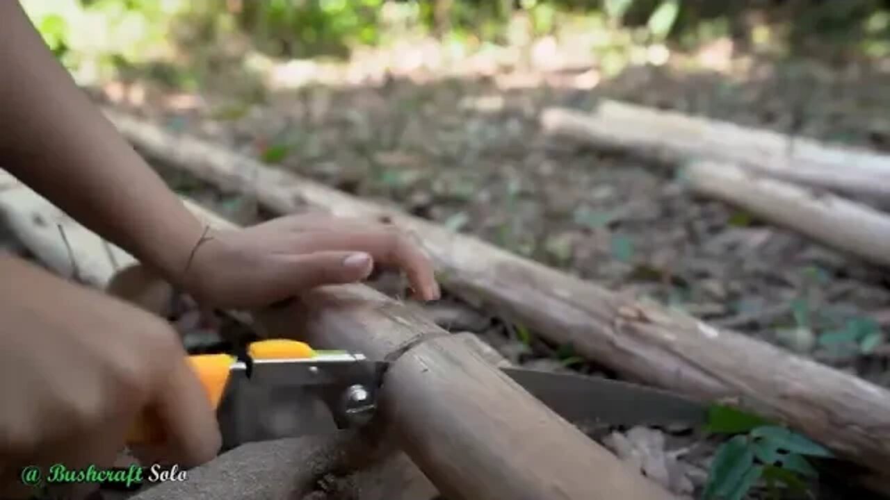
The z-distance from the camera to the steel blade near (608, 399) is 1095 millimeters.
